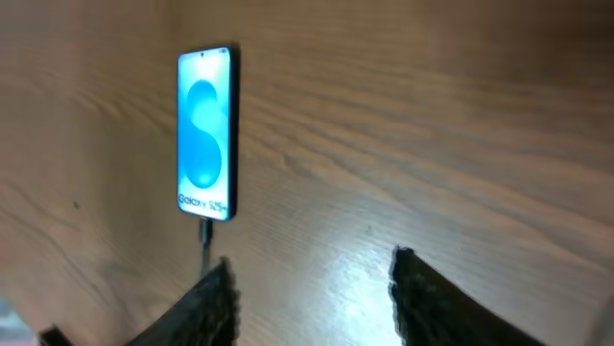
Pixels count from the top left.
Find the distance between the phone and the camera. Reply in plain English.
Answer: 11.2 inches or so.
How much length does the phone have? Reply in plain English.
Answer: Roughly 6.2 inches.
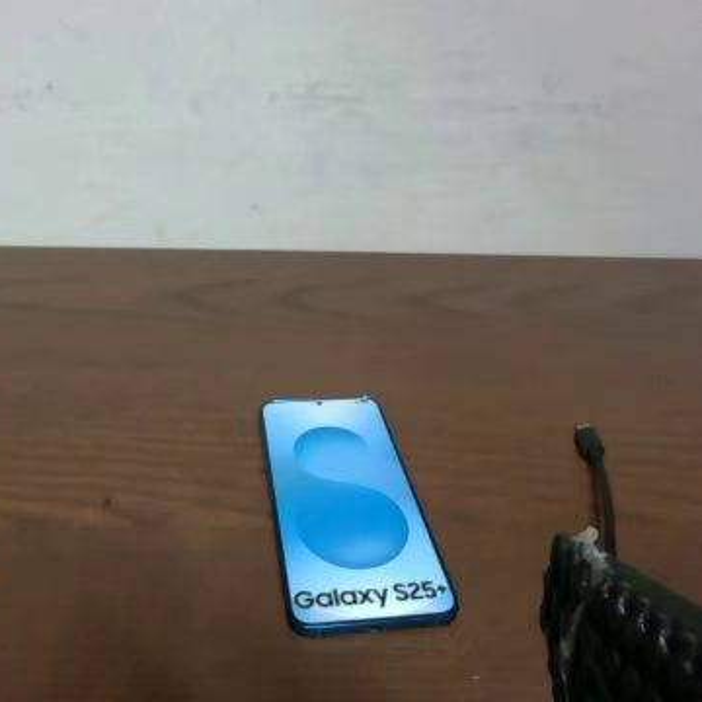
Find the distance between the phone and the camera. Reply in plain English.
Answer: 11.0 inches or so.
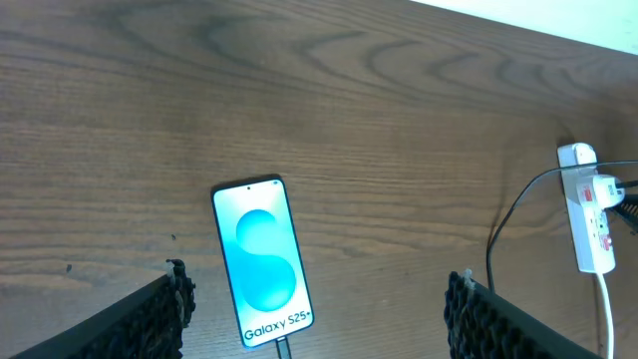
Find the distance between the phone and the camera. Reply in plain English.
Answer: 12.8 inches or so.
